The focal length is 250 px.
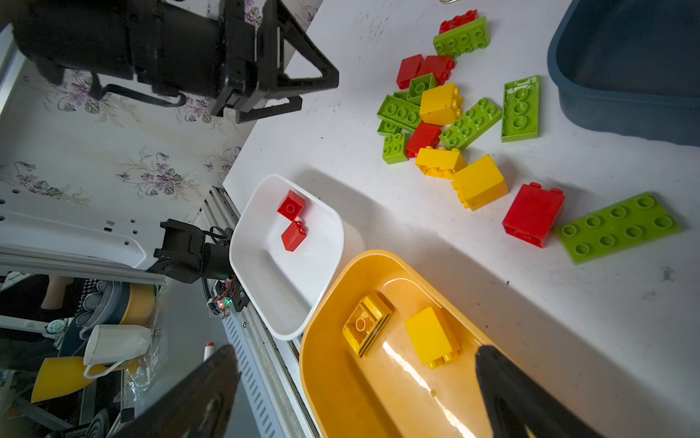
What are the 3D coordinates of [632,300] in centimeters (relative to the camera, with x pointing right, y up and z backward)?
(20.5, -5.8, -18.1)

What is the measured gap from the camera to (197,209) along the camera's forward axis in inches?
29.04

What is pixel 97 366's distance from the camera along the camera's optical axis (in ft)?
2.01

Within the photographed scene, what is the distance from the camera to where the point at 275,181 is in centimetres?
41.8

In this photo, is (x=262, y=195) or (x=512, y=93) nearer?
(x=512, y=93)

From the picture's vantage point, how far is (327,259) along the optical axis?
369 millimetres

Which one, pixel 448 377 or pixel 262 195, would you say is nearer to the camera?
pixel 448 377

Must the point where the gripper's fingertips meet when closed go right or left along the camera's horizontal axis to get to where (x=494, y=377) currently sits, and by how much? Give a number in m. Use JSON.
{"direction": "right", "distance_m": 0.048}

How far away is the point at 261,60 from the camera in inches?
7.28

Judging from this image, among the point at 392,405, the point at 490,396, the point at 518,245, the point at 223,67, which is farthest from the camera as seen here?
the point at 392,405

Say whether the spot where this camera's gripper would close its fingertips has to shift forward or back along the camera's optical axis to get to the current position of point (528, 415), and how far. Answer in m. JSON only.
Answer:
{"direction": "back", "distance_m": 0.028}

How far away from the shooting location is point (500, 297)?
0.23m

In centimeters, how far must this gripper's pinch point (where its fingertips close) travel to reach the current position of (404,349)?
19.8

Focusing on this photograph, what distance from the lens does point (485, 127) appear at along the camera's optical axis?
27.8 centimetres

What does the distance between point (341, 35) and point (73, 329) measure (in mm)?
1035

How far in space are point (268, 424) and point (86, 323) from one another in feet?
2.06

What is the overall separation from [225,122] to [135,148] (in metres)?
0.21

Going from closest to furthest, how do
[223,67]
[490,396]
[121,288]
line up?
[490,396] → [223,67] → [121,288]

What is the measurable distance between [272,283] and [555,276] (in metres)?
0.37

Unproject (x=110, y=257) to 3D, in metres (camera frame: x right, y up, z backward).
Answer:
(-0.348, -0.054, -0.348)

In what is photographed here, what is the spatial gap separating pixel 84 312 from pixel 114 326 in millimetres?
146

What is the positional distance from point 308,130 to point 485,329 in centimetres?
44.0

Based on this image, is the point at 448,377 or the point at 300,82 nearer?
the point at 300,82

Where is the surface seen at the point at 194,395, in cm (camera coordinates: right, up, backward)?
(-4.6, -4.8, -7.0)

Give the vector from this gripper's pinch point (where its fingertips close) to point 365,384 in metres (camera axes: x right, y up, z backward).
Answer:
(0.013, -0.128, -0.185)

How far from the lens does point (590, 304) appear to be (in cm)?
19.3

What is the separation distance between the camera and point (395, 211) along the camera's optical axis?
0.33 metres
